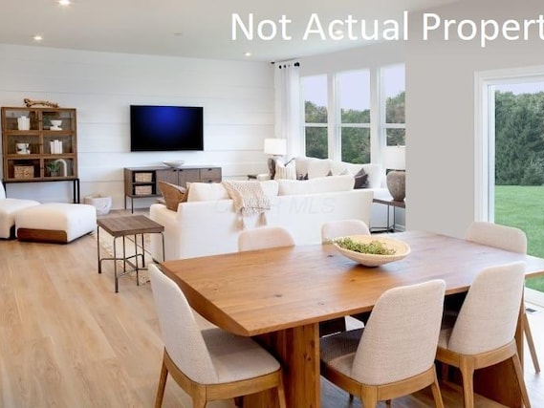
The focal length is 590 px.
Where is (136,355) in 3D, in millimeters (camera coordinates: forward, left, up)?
(3729, 856, -959)

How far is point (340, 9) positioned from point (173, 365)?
456 centimetres

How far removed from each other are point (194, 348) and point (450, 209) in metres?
3.94

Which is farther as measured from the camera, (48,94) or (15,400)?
(48,94)

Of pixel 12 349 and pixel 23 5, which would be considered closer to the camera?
pixel 12 349

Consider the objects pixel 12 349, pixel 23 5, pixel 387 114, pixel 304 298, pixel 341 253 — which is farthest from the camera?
pixel 387 114

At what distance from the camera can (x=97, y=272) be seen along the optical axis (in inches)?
230

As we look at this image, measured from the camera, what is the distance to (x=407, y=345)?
2319mm

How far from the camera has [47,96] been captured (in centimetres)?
924

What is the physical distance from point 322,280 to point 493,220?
10.3 feet

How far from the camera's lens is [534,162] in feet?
15.9

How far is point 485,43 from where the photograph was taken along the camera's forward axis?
5101 mm

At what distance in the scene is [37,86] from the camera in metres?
9.16

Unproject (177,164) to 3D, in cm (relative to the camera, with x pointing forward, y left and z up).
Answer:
(996, 159, 66)

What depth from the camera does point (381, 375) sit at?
7.62 ft

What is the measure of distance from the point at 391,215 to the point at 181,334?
20.5ft

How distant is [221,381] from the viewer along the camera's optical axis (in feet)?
7.62

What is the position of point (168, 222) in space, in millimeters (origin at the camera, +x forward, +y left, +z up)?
(5725, 1000, -176)

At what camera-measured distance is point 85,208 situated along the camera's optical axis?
25.2 ft

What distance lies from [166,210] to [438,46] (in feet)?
10.1

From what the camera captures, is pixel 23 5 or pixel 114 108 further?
pixel 114 108

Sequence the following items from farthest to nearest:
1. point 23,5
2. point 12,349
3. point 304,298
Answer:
1. point 23,5
2. point 12,349
3. point 304,298

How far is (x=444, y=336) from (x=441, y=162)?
319cm
